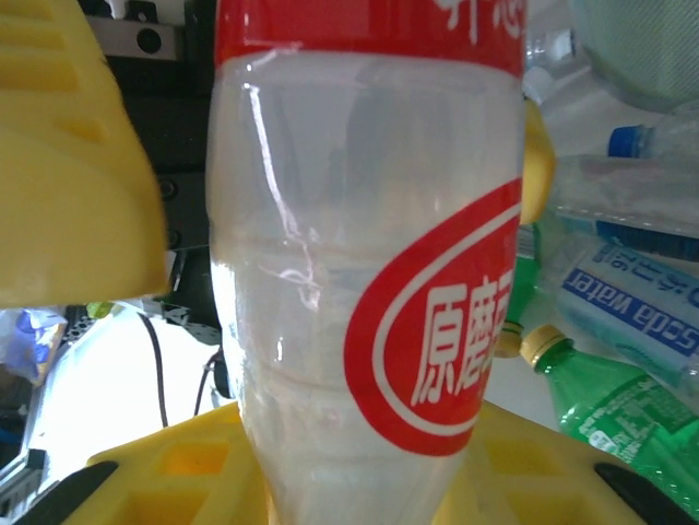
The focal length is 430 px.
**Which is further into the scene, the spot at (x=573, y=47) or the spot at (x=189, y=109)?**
the spot at (x=573, y=47)

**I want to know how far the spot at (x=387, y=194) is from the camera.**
0.048 m

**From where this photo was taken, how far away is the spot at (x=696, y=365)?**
0.224 m

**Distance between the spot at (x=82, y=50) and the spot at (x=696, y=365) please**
0.288 m

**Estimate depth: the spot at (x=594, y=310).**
0.262 m

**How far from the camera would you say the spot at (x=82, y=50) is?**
0.062 m

